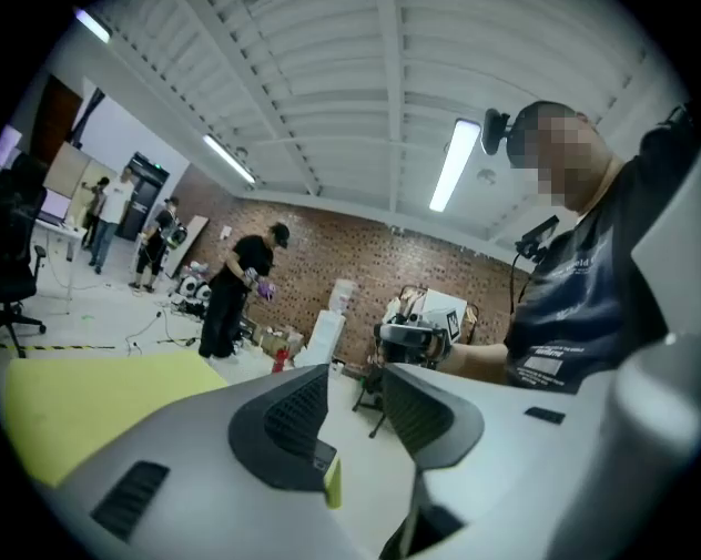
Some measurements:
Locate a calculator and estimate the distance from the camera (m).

I don't see the calculator anywhere in the frame.

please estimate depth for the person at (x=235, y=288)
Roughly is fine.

1.4 m.

